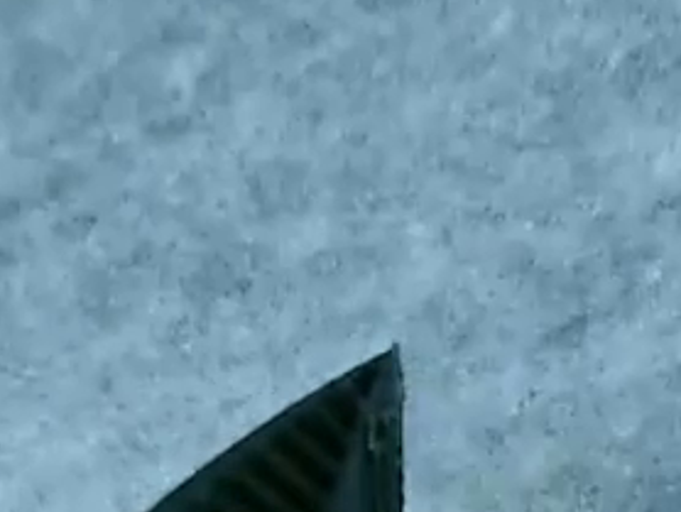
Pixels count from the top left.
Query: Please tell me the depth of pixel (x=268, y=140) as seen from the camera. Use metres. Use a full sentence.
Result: In camera coordinates, pixel (x=268, y=140) has a depth of 0.139 metres.
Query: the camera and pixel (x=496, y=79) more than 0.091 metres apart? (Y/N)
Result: Y
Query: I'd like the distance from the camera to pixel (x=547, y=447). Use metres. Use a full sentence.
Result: Pixel (x=547, y=447) has a depth from the camera of 0.153 metres.
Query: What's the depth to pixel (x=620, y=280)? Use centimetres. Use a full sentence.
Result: Seen from the camera, pixel (x=620, y=280) lies at a depth of 14.1 centimetres.
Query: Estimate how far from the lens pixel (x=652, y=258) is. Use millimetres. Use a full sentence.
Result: Looking through the camera, pixel (x=652, y=258) is about 139 millimetres away.
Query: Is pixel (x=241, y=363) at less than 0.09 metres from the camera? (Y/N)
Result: N
